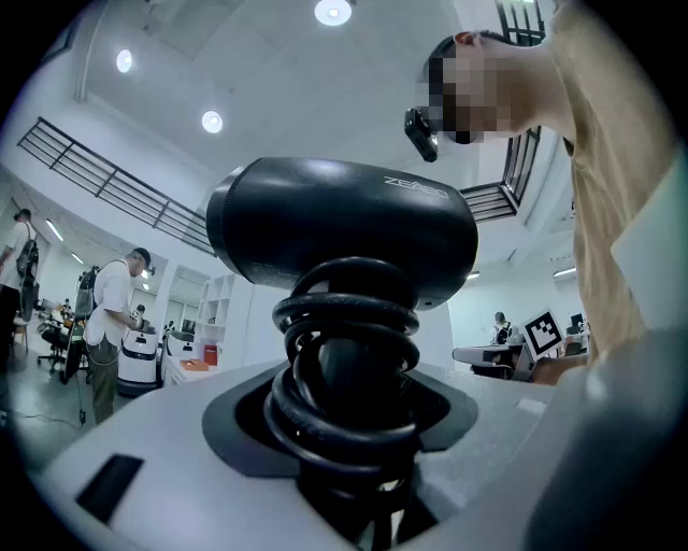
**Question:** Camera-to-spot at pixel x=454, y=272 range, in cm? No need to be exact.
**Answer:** ~8 cm

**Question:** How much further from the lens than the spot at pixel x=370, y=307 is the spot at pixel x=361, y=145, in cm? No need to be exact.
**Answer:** ~344 cm

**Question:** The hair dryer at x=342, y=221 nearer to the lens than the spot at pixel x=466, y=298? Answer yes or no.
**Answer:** Yes

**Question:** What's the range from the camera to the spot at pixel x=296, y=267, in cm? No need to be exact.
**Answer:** ~9 cm

